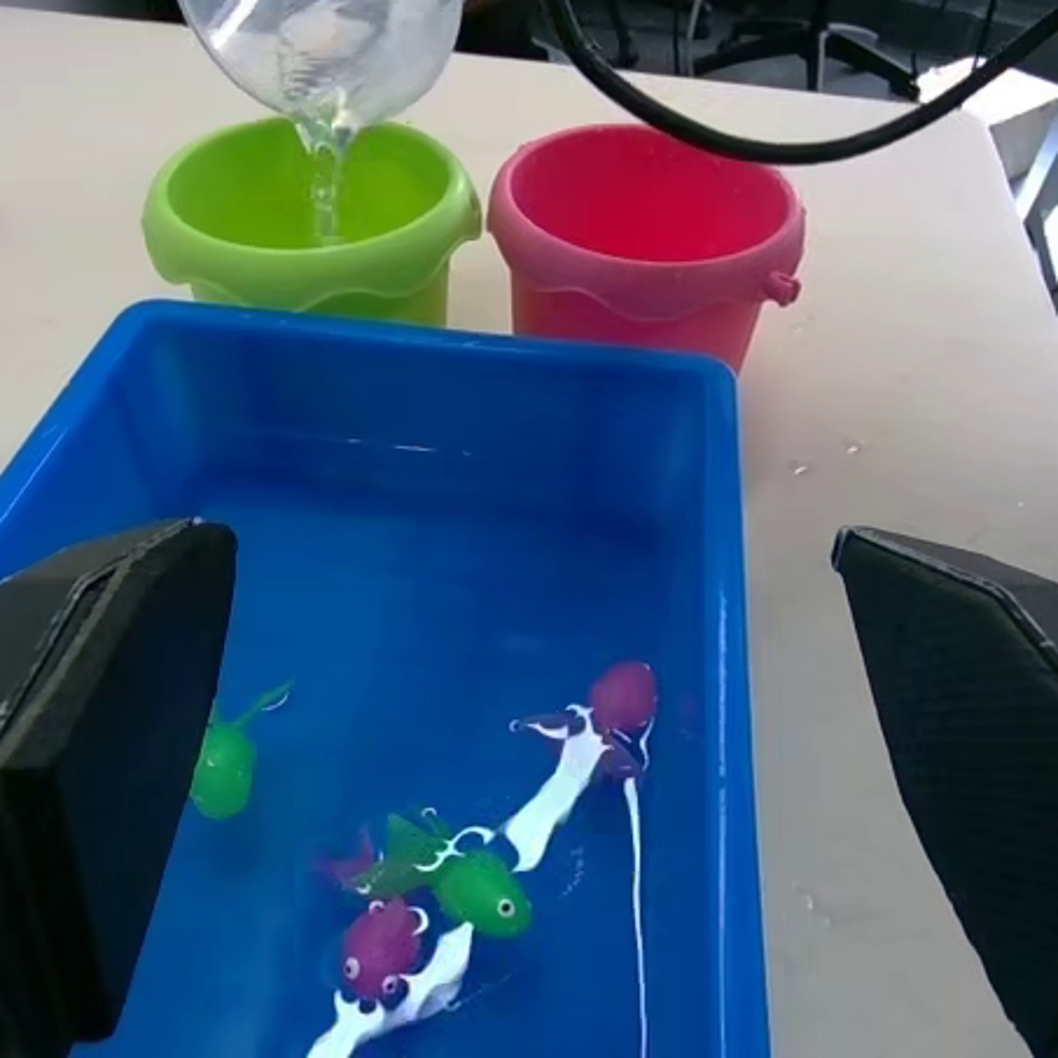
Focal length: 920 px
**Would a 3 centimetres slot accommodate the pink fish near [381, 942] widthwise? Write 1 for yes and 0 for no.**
1

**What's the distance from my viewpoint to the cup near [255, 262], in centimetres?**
around 30 centimetres

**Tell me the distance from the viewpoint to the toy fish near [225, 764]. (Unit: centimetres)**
around 24 centimetres

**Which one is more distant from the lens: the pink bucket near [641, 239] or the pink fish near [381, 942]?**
the pink bucket

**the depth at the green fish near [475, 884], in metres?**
around 0.22 metres

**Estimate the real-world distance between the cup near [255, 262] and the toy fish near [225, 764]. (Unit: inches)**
around 6 inches

